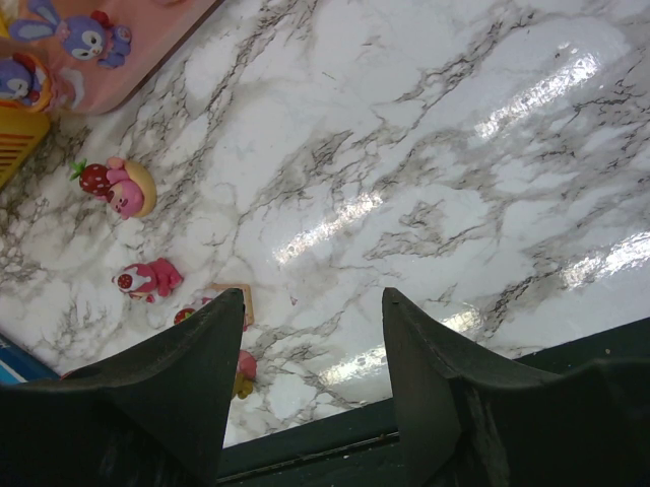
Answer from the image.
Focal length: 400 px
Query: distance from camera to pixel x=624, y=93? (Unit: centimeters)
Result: Around 23.9 centimeters.
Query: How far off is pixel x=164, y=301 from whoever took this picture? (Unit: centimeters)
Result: Around 42.6 centimeters.
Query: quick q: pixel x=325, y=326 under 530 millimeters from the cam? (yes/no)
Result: Yes.
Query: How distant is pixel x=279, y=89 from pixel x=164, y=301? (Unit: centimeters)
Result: Around 25.2 centimeters.
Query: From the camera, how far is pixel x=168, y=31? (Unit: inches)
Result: Around 13.4 inches.
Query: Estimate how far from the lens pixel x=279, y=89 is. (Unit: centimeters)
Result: Around 33.5 centimeters.
